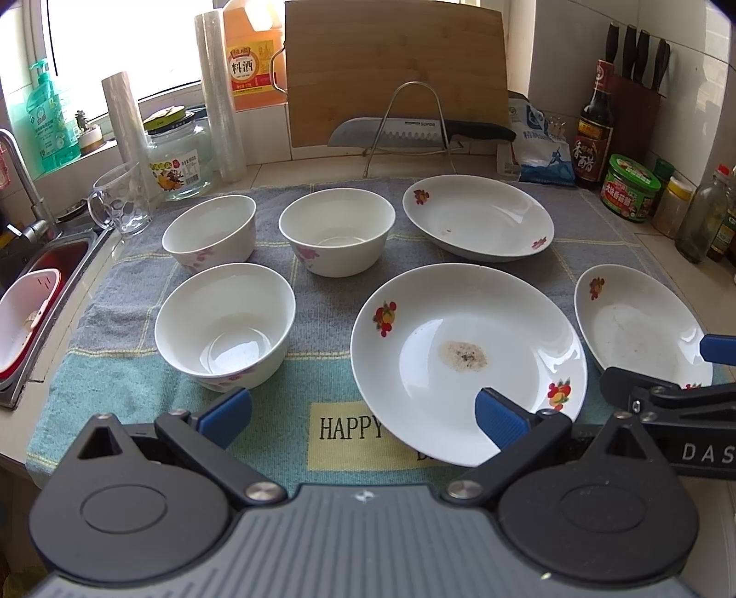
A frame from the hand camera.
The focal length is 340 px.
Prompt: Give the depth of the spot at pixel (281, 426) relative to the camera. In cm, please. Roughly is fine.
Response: Depth: 23 cm.

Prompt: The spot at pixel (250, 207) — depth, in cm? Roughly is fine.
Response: Roughly 35 cm from the viewpoint.

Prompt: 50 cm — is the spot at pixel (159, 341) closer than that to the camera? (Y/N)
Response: Y

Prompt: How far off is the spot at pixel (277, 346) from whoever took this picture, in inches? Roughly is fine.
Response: Depth: 9 in.

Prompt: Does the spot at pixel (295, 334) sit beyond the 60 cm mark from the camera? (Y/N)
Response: N

